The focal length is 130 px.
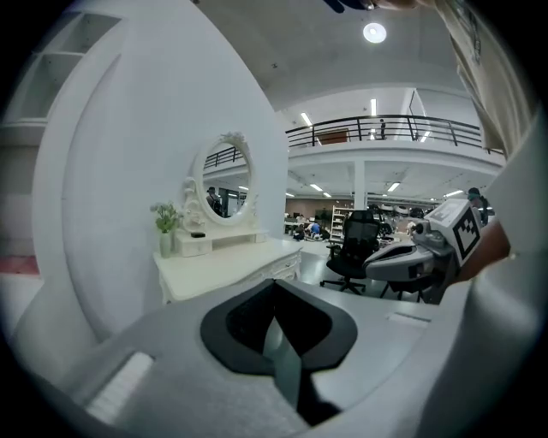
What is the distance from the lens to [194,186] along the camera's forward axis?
69.3 centimetres

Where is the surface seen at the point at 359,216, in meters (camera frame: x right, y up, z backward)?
(1.290, 0.024, -1.757)

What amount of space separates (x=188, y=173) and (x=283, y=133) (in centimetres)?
137.3

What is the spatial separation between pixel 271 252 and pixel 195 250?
47.1 cm

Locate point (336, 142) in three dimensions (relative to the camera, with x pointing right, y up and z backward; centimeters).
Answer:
(175.0, 213.5, -315.3)

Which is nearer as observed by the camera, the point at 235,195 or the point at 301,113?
the point at 235,195

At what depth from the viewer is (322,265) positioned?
2.591 m

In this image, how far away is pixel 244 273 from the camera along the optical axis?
0.534m

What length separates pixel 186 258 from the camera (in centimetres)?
57.2

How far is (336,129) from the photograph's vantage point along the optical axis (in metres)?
3.052

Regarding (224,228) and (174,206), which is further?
(224,228)

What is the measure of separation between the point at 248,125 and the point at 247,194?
661mm

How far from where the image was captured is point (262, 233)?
3.621 feet

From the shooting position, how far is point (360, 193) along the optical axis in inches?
103.50

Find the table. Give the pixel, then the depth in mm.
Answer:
(227, 266), 576 mm

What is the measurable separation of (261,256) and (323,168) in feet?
11.987

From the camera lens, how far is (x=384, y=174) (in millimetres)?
3093

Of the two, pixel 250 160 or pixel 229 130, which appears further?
pixel 250 160
